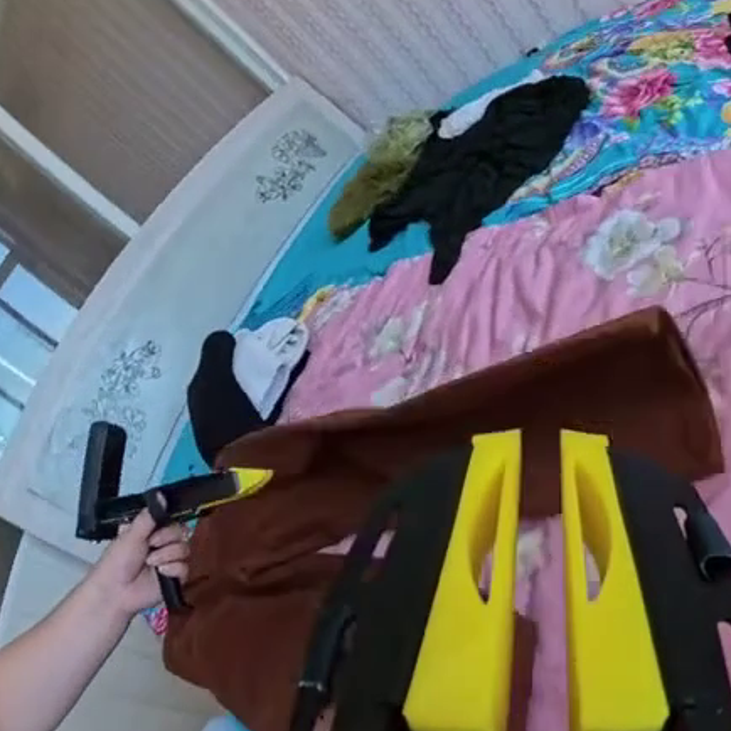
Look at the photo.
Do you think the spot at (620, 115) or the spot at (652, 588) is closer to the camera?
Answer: spot at (652, 588)
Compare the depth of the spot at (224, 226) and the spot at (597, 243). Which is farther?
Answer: spot at (224, 226)
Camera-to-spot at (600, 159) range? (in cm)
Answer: 58.1
